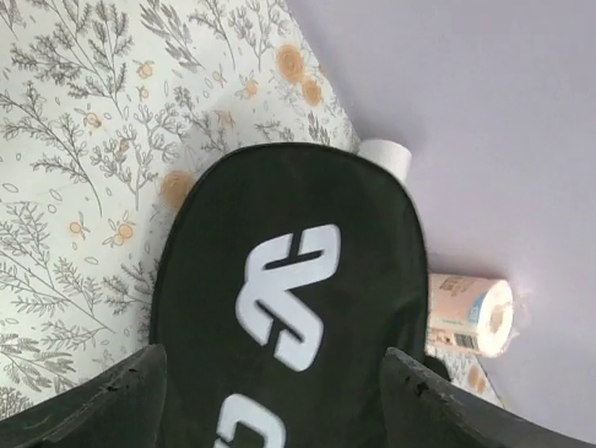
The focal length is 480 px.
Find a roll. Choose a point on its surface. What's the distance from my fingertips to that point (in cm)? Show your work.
Where the fingertips would meet: pixel (270, 356), depth: about 14.9 cm
Roll: pixel (472, 308), depth: about 63.0 cm
Ahead = object depth - fingertip depth = 63.0 - 14.9 = 48.1 cm
Right of the fingertips: about 26.1 cm
Down from the fingertips: about 0.0 cm
Total distance = sqrt(ahead^2 + right^2 + down^2) = sqrt(48.1^2 + 26.1^2 + 0.0^2) = 54.7 cm
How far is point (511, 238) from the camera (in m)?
0.602
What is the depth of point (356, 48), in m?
0.513
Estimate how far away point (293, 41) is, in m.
0.520
